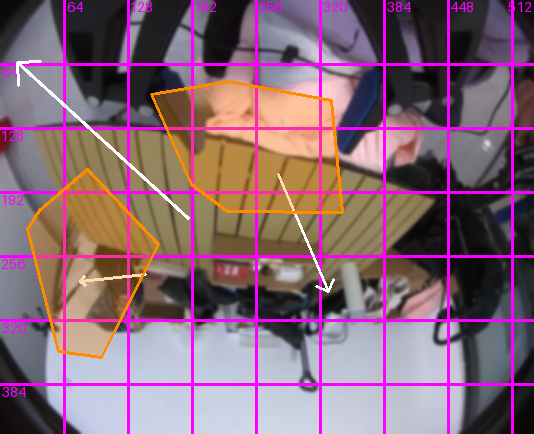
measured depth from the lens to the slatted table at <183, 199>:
44.6 centimeters.
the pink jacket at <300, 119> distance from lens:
27.5 centimeters.
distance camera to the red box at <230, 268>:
61.6 centimeters.
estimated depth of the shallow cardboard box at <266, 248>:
53.7 centimeters.
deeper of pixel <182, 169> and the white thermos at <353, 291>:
The white thermos at <353, 291>.
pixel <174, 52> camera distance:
52.0 centimeters.
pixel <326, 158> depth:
38.1 centimeters.
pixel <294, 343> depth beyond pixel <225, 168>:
50.2 centimeters.
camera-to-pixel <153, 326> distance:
90.5 centimeters.
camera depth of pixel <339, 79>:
24.6 centimeters.
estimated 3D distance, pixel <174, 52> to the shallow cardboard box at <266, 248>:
75.0 centimeters.
